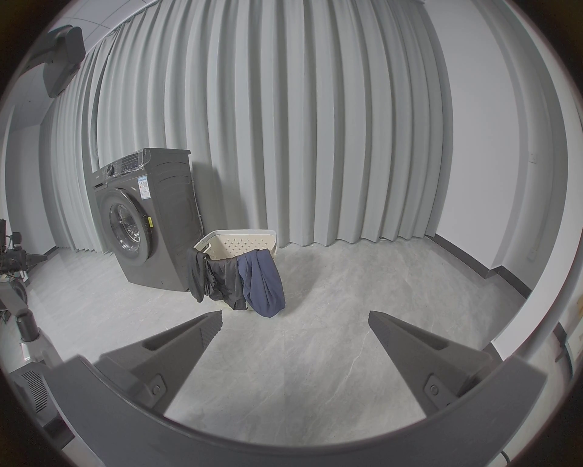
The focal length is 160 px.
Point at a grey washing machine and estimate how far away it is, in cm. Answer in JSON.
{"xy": [150, 209], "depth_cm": 61.4}
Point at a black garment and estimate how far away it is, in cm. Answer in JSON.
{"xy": [213, 278], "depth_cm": 61.8}
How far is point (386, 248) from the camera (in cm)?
128.9
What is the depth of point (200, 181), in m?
1.081
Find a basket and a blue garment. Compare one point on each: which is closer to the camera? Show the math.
Basket: at (221, 243), depth: about 86.3 cm
Blue garment: at (258, 271), depth: about 58.5 cm
Comparison: 58.5 < 86.3
Answer: blue garment
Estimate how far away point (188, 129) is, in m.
0.922
